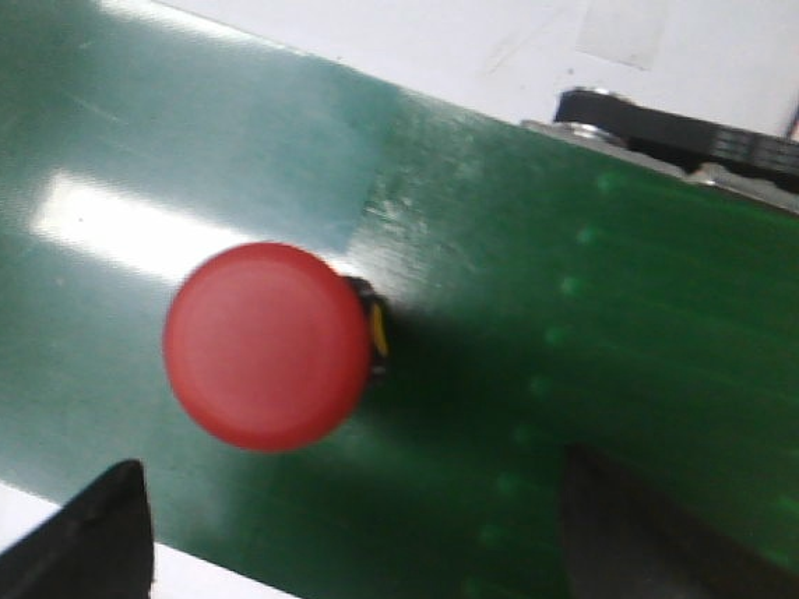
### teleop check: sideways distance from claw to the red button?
left: 1.6 cm

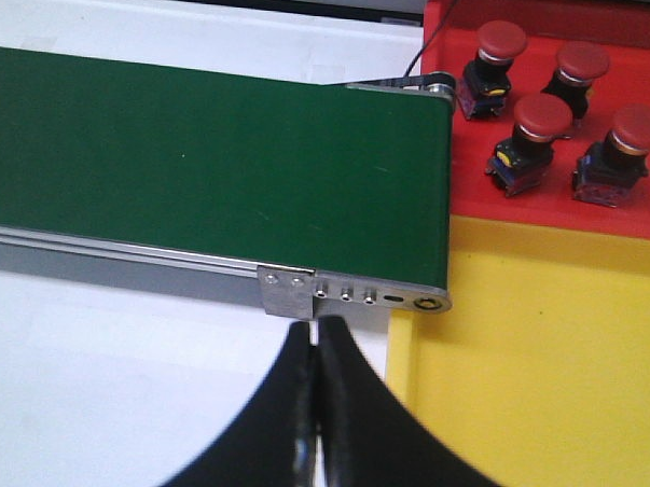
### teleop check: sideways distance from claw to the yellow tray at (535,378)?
right: 13.7 cm

